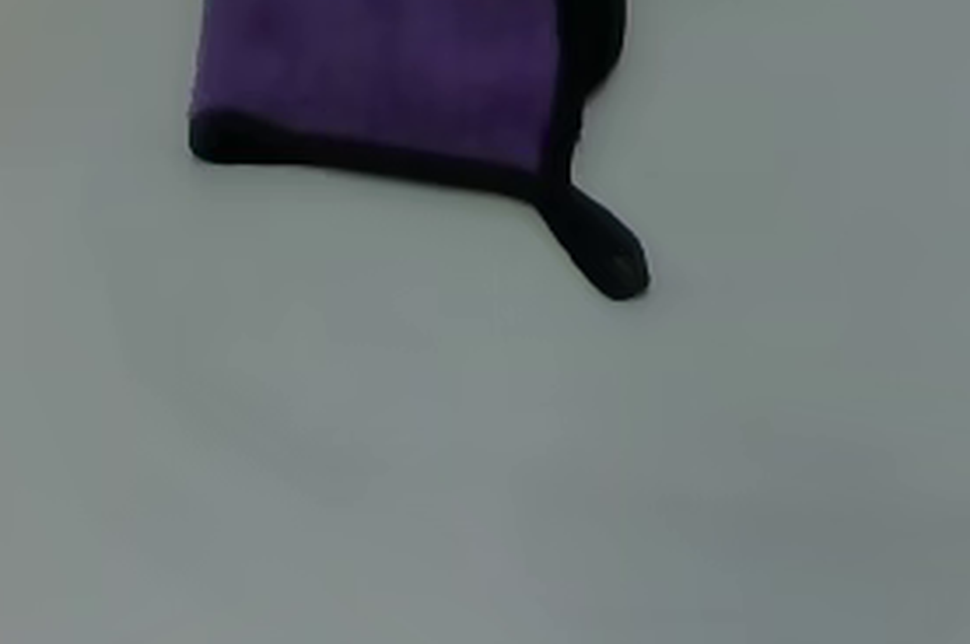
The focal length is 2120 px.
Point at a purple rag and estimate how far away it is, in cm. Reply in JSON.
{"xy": [414, 8], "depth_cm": 61.6}
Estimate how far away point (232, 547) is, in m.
0.531
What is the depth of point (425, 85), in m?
0.602
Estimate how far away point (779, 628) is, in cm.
52.1
